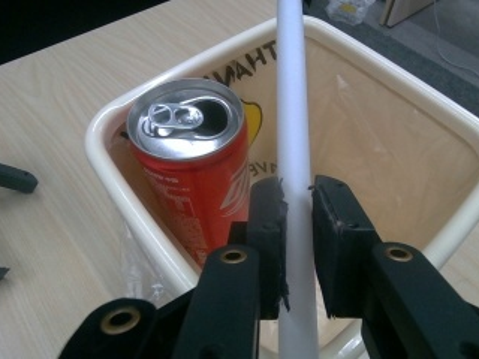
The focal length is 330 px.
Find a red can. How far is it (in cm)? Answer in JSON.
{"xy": [190, 168], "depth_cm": 14.2}
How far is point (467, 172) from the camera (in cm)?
16.8
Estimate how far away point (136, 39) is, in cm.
42.9
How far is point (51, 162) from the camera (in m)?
0.318
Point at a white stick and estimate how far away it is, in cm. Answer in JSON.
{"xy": [291, 112], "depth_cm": 11.3}
